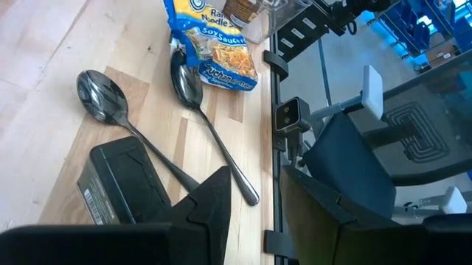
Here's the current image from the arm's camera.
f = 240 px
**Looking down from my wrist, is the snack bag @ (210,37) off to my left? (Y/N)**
Y

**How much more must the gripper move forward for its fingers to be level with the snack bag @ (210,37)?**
223 mm

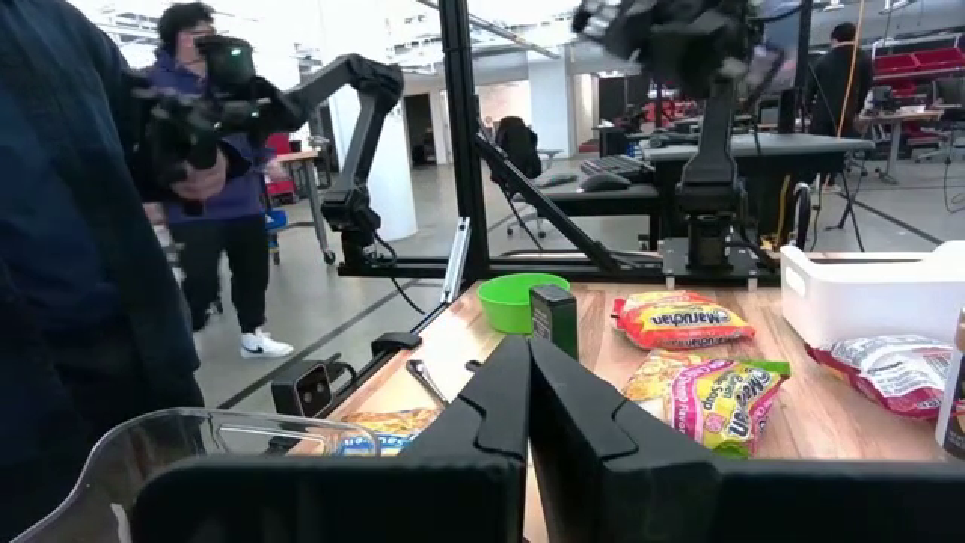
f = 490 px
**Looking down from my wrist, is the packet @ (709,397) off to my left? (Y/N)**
N

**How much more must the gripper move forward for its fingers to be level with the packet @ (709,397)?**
214 mm

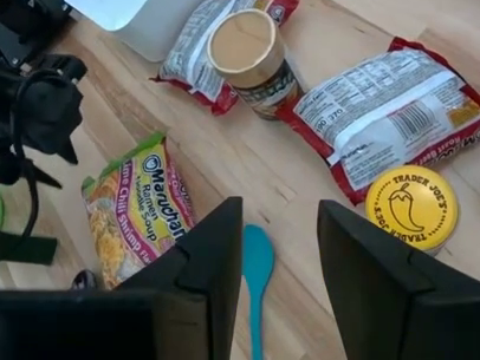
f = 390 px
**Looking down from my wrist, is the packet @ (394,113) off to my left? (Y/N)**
N

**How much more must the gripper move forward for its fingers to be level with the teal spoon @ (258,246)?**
197 mm

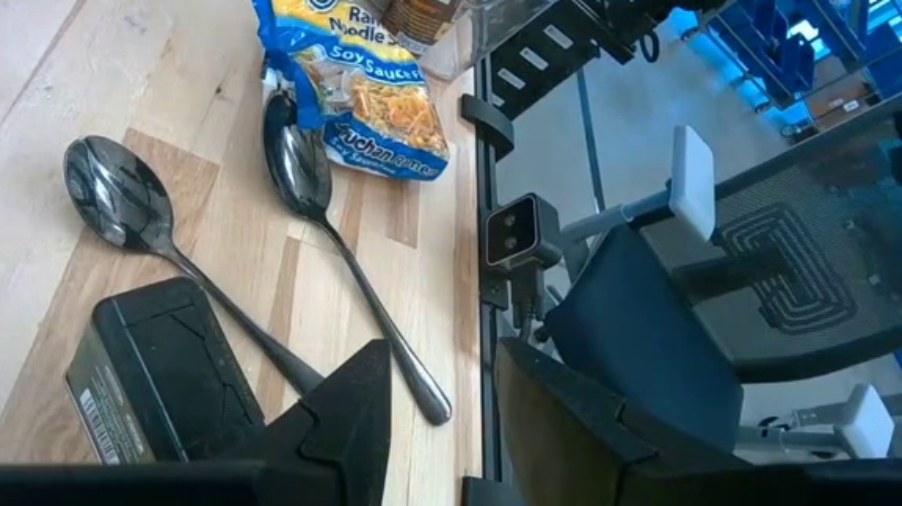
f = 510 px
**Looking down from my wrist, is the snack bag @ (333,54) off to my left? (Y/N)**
Y

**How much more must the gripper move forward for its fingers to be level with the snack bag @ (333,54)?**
224 mm

